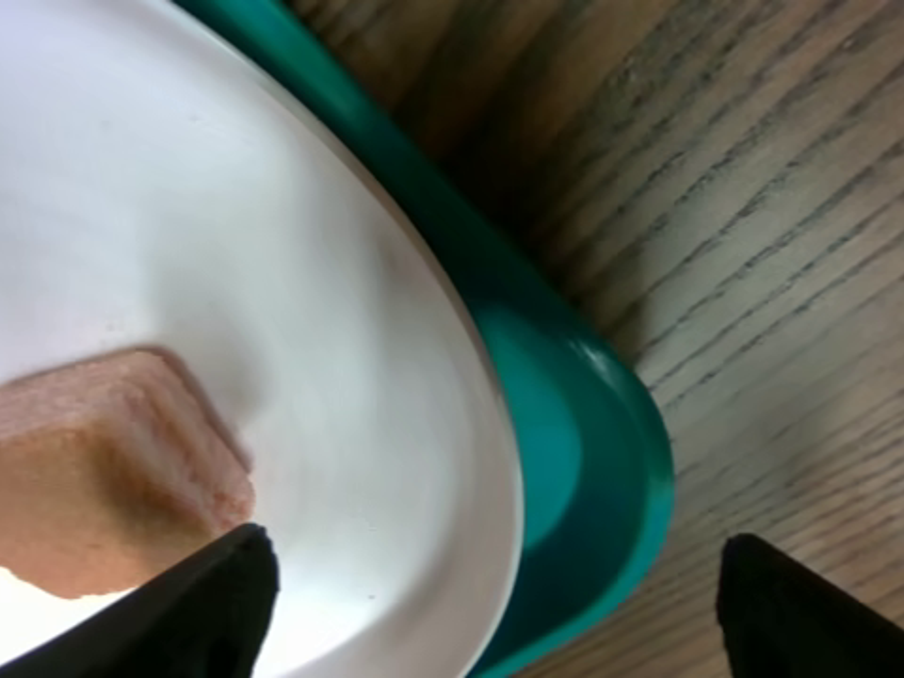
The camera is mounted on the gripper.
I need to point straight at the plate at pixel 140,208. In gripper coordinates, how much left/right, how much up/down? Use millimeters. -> 56 mm left / 49 mm up
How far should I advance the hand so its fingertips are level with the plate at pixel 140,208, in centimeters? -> 2.4 cm
